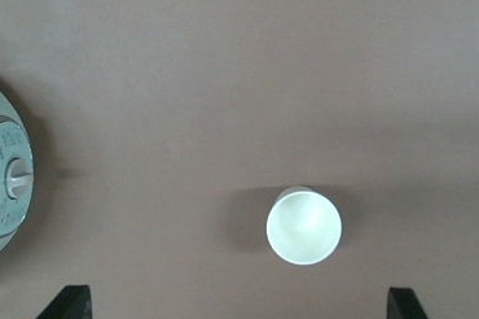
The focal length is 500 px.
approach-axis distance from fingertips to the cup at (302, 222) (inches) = 14.5
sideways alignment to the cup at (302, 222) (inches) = right by 1.7
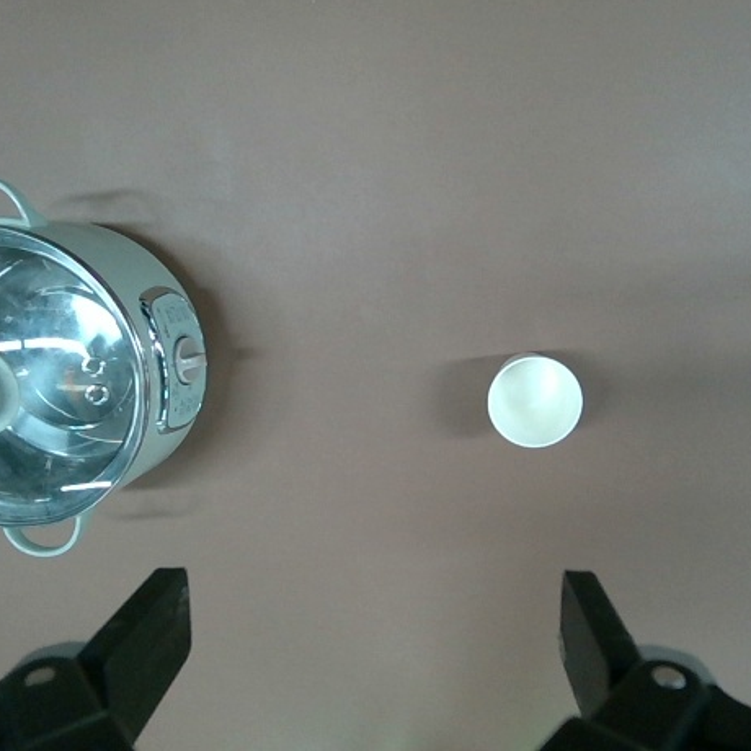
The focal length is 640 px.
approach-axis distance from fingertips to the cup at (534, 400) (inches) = 14.9
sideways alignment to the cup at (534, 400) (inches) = right by 4.4
